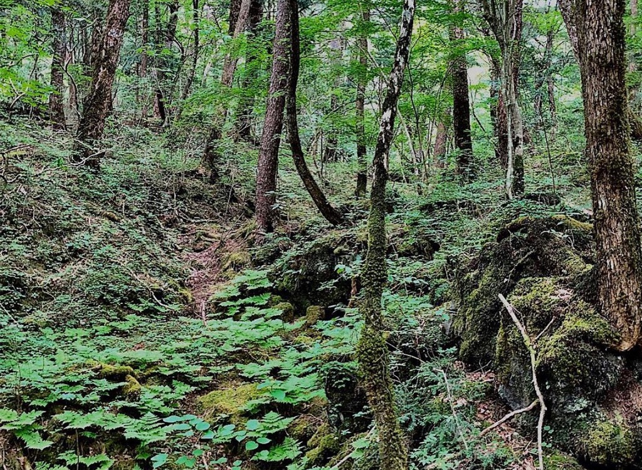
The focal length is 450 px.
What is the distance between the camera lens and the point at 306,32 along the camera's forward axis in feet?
28.9

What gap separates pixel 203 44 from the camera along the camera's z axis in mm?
13852

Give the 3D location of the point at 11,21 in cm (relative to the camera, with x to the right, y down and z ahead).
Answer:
(-720, -497, 1045)

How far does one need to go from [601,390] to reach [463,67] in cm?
791

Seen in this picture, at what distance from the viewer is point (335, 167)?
583 inches

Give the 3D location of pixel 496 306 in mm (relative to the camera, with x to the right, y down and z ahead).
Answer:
(1535, 629, 3934)

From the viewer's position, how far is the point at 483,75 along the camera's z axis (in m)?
21.2

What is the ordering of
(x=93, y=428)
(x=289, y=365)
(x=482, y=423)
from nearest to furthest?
(x=482, y=423), (x=93, y=428), (x=289, y=365)

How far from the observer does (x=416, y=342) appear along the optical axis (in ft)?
13.5

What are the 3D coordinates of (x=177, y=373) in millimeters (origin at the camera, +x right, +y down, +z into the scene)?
(-1591, 1535, 4988)

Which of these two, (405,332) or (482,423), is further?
(405,332)

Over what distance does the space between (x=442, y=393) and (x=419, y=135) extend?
20.1 ft

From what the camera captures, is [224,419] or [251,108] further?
[251,108]

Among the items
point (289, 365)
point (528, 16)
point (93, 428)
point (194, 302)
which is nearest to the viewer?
point (93, 428)

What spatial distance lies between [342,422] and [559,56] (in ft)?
39.0

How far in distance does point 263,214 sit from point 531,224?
614 centimetres

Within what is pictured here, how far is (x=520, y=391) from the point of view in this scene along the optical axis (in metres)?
3.20

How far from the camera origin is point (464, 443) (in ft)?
9.36

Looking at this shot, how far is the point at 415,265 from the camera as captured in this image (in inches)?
221

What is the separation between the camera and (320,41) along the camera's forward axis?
9.55m

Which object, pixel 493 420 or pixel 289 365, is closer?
pixel 493 420

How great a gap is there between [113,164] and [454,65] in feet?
26.3

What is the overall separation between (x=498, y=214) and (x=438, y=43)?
5.57 meters
